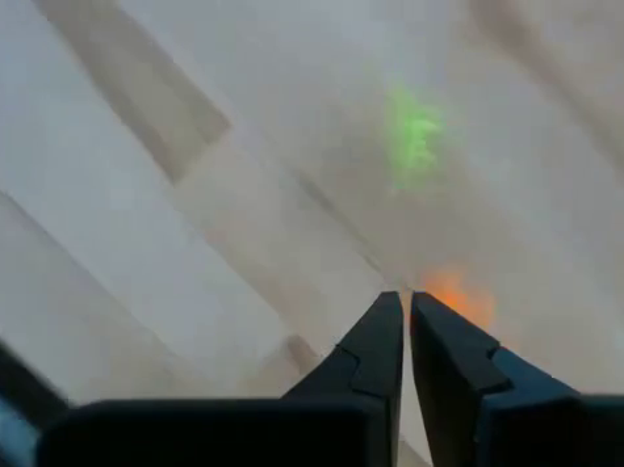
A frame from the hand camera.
* **depth of the lime-green spider decoration:** 139 millimetres
* **the lime-green spider decoration grip opening:** 13 millimetres
* **the lime-green spider decoration length:** 27 millimetres
